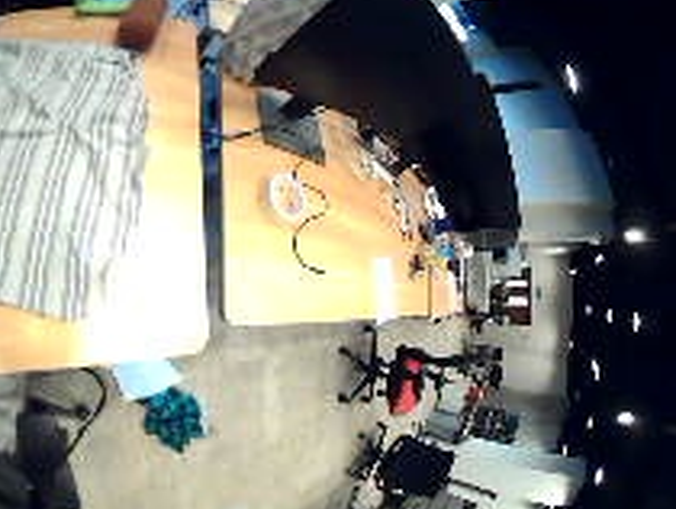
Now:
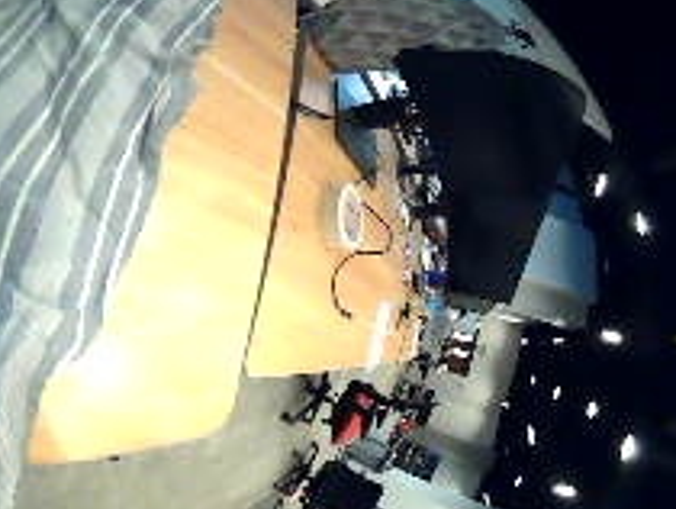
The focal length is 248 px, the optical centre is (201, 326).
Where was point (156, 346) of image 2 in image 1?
[147, 299]
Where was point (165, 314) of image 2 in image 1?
[149, 283]
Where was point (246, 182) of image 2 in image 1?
[181, 207]
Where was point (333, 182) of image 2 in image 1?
[269, 176]
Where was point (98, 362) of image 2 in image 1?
[120, 308]
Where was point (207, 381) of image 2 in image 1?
[183, 318]
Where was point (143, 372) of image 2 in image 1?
[143, 312]
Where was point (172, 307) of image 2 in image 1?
[152, 280]
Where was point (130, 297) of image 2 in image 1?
[130, 278]
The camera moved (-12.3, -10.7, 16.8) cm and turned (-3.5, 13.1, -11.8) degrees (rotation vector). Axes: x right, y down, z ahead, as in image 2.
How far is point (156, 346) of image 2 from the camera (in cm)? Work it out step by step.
Match in image 1: (147, 299)
Lens distortion: small
Without the rotation = (147, 299) rotated by (3.5, -13.1, 11.8) degrees = (92, 263)
Disparity in y = 263 - 346 = -83 px
Pixels from centre = 263 - 326 = -63 px
Depth = (focal length · move down - pixels from centre · move ahead) / disparity = (248 · (-10.7) - (-63) · 16.8) / (-83) = (-2653.6 - (-1058.4)) / (-83) = -1595.2 / (-83) = 19.2 cm
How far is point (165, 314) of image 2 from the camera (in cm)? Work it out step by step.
Match in image 1: (149, 283)
Lens distortion: small
Without the rotation = (149, 283) rotated by (3.5, -13.1, 11.8) degrees = (98, 247)
Disparity in x = 98 - 165 = -67 px
Pixels from centre = 98 - 201 = -103 px
Depth = (focal length · move right - pixels from centre · move ahead) / disparity = (248 · (-12.3) - (-103) · 16.8) / (-67) = (-3050.4 - (-1730.4)) / (-67) = -1320 / (-67) = 19.7 cm
